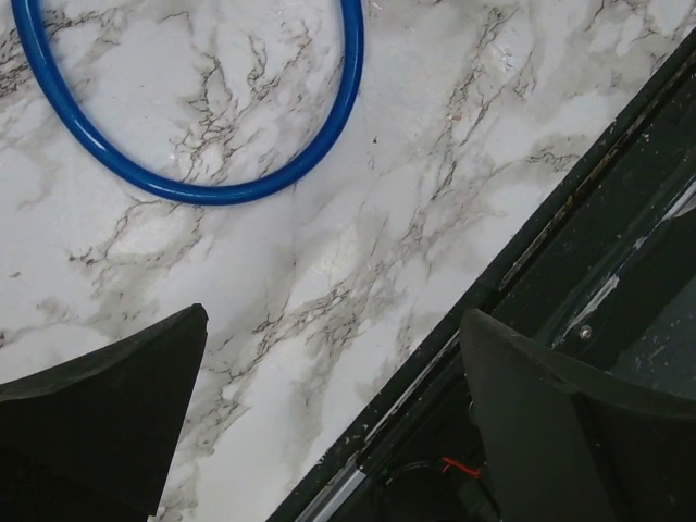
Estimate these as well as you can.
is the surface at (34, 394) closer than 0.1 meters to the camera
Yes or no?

Yes

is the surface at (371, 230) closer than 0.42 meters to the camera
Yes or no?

Yes

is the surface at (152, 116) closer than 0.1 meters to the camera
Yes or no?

No

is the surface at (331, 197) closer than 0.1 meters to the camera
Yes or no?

No

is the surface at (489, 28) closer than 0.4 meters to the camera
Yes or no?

Yes

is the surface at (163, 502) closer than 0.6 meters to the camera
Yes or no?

Yes

